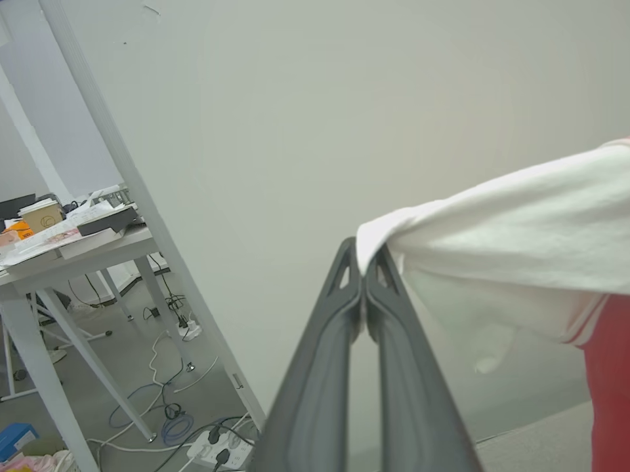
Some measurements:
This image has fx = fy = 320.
estimated 3D distance, the point at (115, 329) to the point at (250, 42) = 2460 millimetres.
lens-to-point at (100, 42) distance = 344 millimetres.
lens-to-point at (115, 329) distance = 2286 millimetres.
which farther the point at (118, 351) or the point at (31, 453) = The point at (118, 351).
